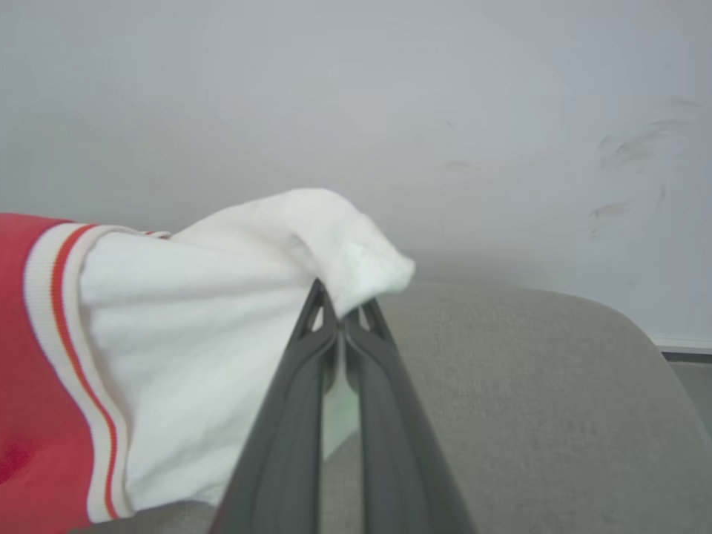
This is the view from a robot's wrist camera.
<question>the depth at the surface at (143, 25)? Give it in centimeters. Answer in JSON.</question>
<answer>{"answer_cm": 32.9}</answer>
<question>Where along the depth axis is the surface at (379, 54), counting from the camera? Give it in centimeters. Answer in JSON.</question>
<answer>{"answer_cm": 35.0}</answer>
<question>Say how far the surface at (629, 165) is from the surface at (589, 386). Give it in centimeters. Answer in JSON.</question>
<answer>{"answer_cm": 26.6}</answer>
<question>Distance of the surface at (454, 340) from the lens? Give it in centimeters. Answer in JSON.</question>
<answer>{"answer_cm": 36.0}</answer>
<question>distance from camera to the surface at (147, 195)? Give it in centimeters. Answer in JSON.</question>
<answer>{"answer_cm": 46.7}</answer>
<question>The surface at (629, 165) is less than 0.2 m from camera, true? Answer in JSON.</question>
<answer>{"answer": false}</answer>
